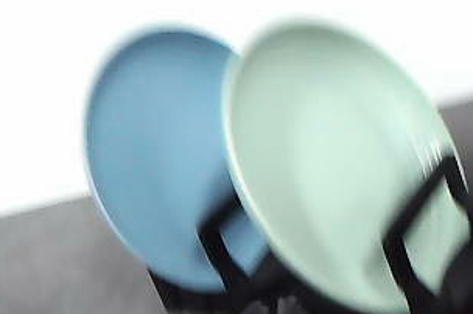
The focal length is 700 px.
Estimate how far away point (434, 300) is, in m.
0.411
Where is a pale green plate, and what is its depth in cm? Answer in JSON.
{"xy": [335, 136], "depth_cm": 48.3}
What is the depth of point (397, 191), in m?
0.494
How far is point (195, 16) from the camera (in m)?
0.753
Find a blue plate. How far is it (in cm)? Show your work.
Position in the image: (154, 143)
Edge pixels: (158, 272), (160, 29)
Span in pixels = sqrt((160 - 158)^2 + (272 - 29)^2) = 243 px
Physical span ≈ 18.3 cm
Depth = focal length * physical span / span in pixels = 700 * 18.3 / 243 = 52.7 cm
